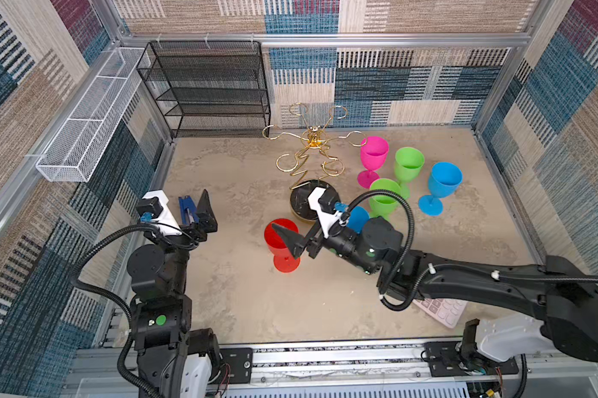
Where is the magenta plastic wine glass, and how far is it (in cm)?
(374, 153), 94.9 cm
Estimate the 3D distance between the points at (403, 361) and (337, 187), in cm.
49.8
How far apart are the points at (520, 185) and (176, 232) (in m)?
1.017
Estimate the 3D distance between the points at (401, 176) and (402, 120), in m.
0.372
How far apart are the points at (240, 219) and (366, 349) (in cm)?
49.6
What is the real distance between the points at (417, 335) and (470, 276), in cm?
38.9
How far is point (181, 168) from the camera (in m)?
1.129
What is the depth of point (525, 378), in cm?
72.3
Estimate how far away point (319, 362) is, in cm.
76.8
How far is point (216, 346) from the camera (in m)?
0.693
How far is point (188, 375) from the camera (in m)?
0.601
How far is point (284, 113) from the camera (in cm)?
121.2
